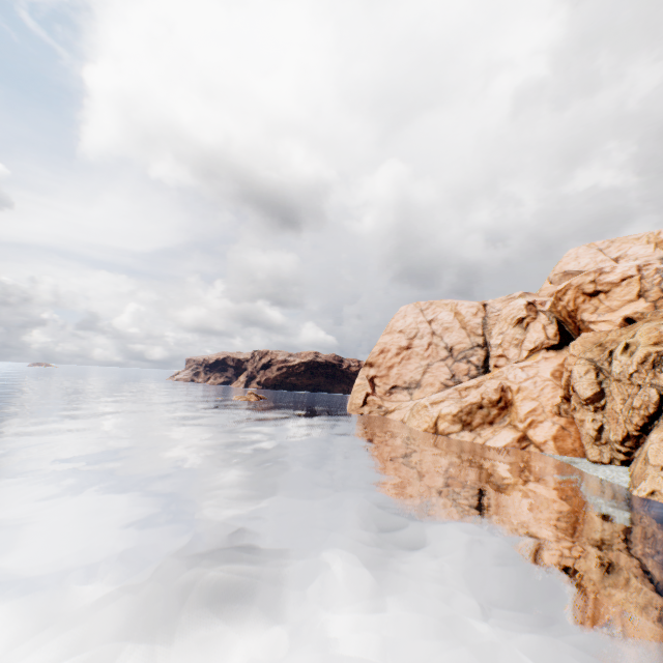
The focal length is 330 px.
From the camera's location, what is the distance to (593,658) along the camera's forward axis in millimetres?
9898

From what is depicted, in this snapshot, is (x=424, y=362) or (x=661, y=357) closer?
(x=661, y=357)

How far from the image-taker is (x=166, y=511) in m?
18.2

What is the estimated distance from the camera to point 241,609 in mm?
11141

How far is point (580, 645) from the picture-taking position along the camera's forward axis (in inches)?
408

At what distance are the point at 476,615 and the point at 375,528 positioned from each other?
662 cm

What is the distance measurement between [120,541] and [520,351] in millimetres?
57183

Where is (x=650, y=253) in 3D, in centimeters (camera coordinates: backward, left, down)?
(-6341, -6093, -1496)

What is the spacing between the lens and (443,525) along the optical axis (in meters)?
18.2

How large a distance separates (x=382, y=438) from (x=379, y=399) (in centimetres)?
2758

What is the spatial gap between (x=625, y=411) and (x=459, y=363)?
40.9m

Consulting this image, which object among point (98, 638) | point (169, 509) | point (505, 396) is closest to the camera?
point (98, 638)

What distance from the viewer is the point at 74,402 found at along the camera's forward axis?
60156 mm

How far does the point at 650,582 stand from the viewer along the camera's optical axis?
13953 mm

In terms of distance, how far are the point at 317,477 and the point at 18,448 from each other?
26.4 metres

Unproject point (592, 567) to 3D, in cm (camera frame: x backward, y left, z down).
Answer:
(-1491, -1172, 1060)

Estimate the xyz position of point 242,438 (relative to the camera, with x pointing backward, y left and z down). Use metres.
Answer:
(-37.75, 10.09, 12.21)

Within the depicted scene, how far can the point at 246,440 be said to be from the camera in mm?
36781

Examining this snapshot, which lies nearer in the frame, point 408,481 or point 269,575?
point 269,575

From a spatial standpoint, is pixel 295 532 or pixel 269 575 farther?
pixel 295 532

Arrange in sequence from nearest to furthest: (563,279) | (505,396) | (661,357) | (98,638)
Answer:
1. (98,638)
2. (661,357)
3. (505,396)
4. (563,279)

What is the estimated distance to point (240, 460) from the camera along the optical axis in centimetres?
2888

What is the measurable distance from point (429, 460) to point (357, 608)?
23.0 m
